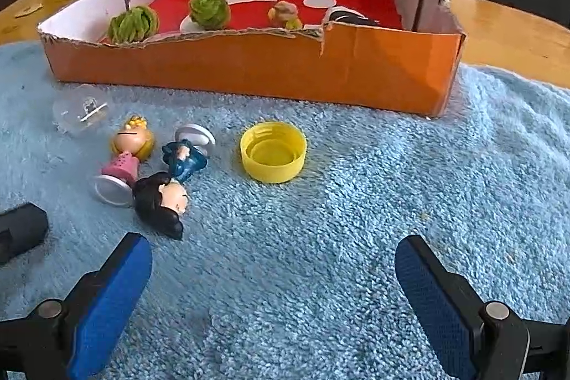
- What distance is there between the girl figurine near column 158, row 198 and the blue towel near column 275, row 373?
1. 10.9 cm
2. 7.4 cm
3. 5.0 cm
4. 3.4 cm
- 2
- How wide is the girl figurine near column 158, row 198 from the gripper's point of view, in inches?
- 0.8 in
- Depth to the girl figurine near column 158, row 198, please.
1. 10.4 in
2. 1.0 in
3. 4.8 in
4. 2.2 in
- 3
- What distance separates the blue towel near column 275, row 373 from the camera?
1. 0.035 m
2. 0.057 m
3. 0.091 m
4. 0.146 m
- 3
